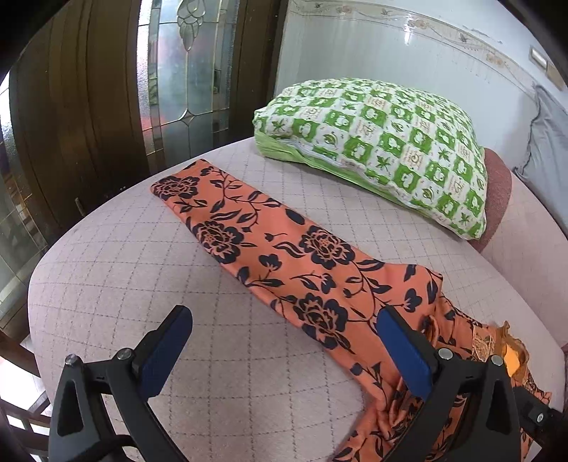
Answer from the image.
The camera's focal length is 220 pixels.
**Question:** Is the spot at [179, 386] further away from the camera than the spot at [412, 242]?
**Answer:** No.

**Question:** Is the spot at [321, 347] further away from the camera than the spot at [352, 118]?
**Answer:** No.

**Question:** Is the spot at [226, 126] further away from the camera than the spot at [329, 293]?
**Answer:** Yes.

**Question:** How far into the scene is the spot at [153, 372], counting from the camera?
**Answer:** 6.3cm.

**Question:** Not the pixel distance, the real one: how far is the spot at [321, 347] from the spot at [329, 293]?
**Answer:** 6.0cm.

